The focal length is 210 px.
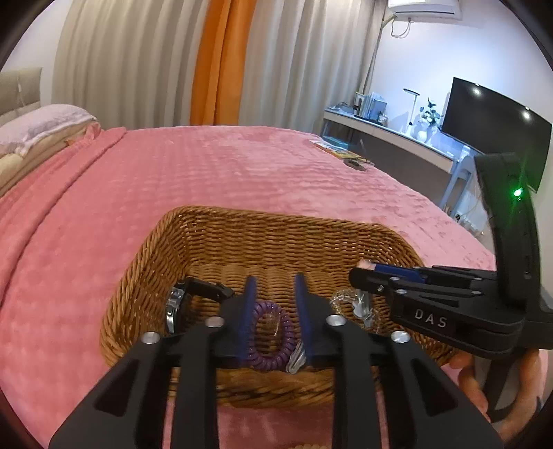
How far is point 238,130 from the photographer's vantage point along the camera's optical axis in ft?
3.26

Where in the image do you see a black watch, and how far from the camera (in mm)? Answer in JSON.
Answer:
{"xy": [180, 304], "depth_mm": 131}

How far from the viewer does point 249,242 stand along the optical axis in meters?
0.23

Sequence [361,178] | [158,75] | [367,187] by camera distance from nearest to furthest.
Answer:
[367,187], [361,178], [158,75]

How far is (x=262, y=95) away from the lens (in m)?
1.60

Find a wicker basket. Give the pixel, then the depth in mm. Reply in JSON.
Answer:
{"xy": [276, 238], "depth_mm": 238}

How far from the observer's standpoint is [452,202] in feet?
4.14

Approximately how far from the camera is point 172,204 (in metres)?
0.33

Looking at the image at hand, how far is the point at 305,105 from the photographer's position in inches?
70.28

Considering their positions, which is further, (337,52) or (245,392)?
(337,52)

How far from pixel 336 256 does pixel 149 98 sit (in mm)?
1780

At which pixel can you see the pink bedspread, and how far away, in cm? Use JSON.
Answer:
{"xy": [224, 165], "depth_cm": 51.2}

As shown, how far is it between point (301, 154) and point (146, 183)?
21.29 inches

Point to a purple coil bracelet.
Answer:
[273,336]

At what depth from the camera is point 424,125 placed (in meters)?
1.35

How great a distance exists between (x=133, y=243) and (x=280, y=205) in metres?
0.25

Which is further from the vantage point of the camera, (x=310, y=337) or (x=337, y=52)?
(x=337, y=52)

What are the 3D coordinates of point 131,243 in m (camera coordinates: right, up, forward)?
(-0.193, -0.019, 0.237)

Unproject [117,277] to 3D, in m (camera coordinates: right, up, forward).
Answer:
(-0.181, -0.055, 0.189)

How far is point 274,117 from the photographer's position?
5.765 feet

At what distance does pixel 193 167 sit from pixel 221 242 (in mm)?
333
